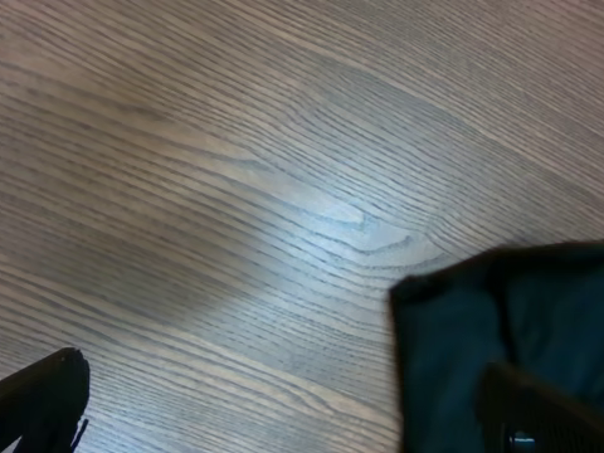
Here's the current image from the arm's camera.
Compared with the spot at 514,89, is the spot at 34,283 closer to the camera? (Y/N)

Y

Is the spot at 321,415 or is the spot at 35,206 the farther one from the camera?

spot at 321,415

How far off is the spot at 510,154 from whoever took this picture in inches? Leave out the unit.

12.0

